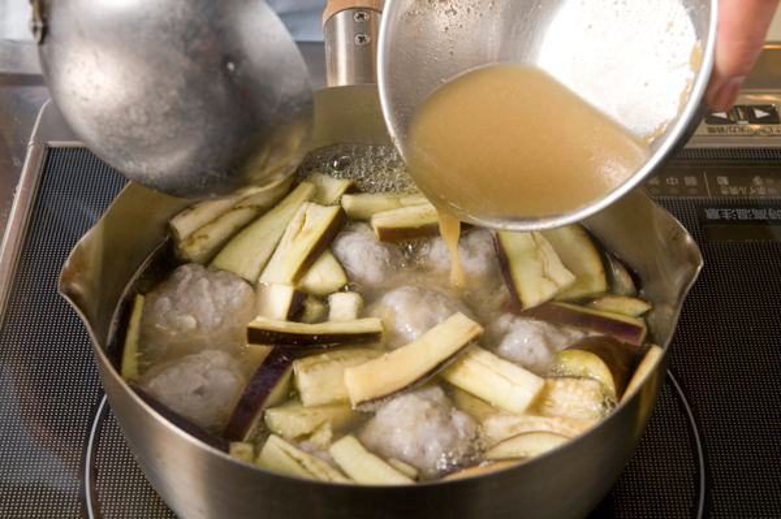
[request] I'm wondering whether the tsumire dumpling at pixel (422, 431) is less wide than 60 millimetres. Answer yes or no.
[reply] Yes
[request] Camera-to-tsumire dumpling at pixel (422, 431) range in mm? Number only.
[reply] 309
